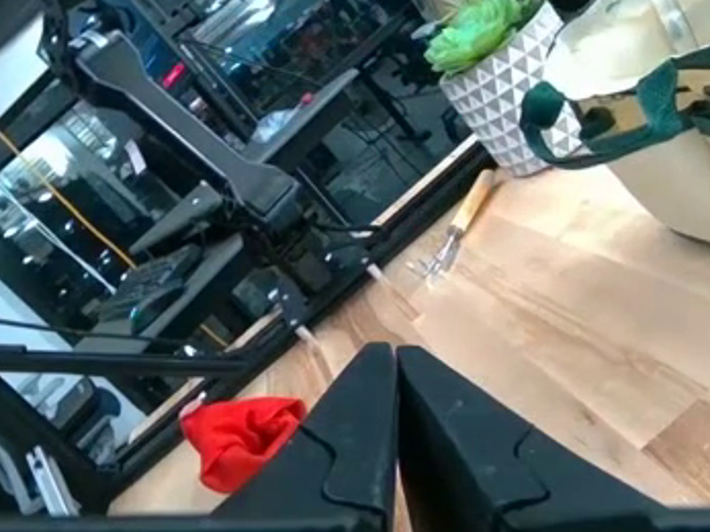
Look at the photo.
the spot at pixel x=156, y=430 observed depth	81.2 centimeters
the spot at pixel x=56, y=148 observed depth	352.0 centimeters
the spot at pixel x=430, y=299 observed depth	61.3 centimeters
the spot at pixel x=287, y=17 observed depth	359.5 centimeters
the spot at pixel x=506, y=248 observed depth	58.6 centimeters
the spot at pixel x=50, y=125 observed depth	348.4 centimeters
